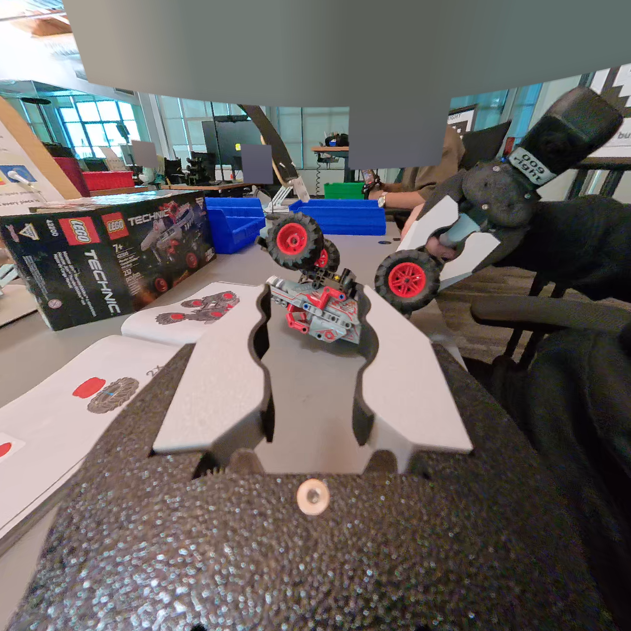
[request] Checking: how far is the spot at pixel (339, 496) from my camera right now?
[reply] roughly 5.0 centimeters
[request] Depth-wise, the spot at pixel (147, 226) or the spot at pixel (465, 209): which comes first?
[reply] the spot at pixel (465, 209)
[request] Estimate depth: the spot at pixel (571, 335).
[reply] roughly 27.1 centimeters
[request] The spot at pixel (244, 371) and the spot at pixel (79, 235): which is further from the camera?
[reply] the spot at pixel (79, 235)
[request] How far from the camera would you say the spot at pixel (296, 457) is?
[reply] roughly 19.0 centimeters
